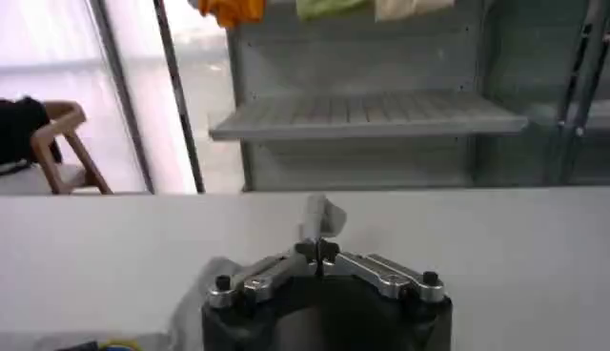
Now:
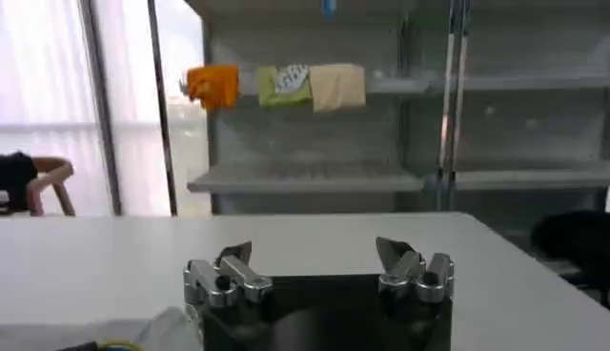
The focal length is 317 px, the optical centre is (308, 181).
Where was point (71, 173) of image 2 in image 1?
[83, 119]
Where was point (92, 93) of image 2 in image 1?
[93, 21]
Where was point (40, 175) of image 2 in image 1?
[50, 123]
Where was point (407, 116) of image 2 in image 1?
[498, 25]
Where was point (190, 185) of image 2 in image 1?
[212, 132]
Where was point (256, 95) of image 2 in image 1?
[292, 3]
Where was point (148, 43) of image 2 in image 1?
out of view
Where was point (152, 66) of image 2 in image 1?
out of view
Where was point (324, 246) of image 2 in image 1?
[460, 281]
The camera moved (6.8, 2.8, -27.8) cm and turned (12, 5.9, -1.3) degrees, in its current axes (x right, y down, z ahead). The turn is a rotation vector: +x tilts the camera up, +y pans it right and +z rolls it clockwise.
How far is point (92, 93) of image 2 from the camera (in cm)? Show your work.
In image 1: (93, 21)
Lens distortion: small
With the camera's turn undone = (93, 21) rotated by (-12, -5.9, 1.3) degrees = (66, 84)
Shift in x = 66 − 92 = -26 px
Pixels from centre = 66 − 308 = -242 px
Depth = (focal length × move right − pixels from centre × move ahead) / shift = (317 × 6.8 − (-242) × (-27.8)) / (-26) = (2155.6 − 6727.6) / (-26) = -4572 / (-26) = 175.8 cm
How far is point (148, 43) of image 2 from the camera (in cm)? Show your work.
In image 1: out of view, so can't triangulate
Depth by eye ≈ 169.4 cm
